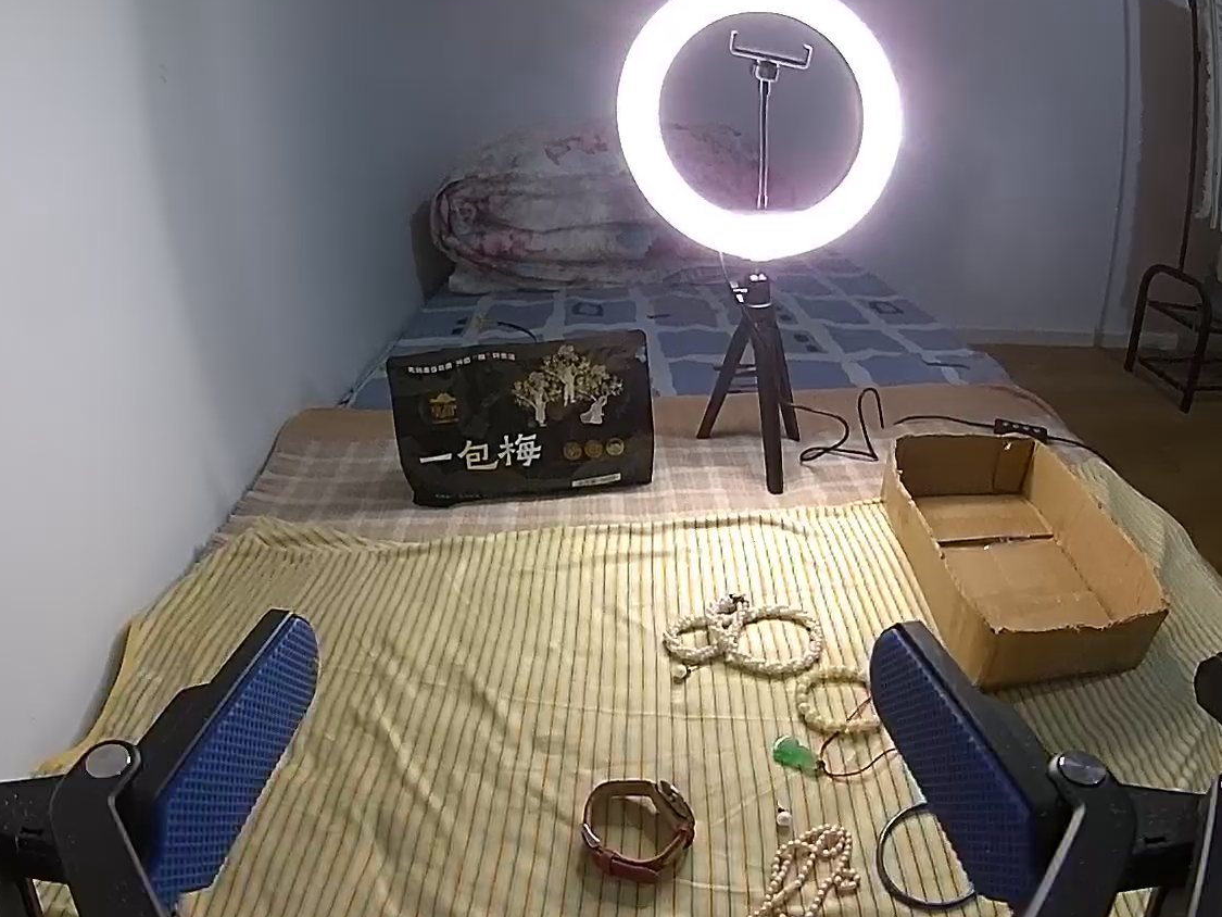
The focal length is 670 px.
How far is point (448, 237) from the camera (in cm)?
128.6
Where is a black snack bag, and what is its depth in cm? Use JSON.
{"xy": [490, 418], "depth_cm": 60.1}
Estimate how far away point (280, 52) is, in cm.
69.1
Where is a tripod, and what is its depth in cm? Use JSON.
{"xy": [756, 330], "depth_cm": 61.4}
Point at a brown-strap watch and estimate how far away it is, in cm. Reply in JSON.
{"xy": [641, 869], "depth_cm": 28.2}
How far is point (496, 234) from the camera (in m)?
1.294
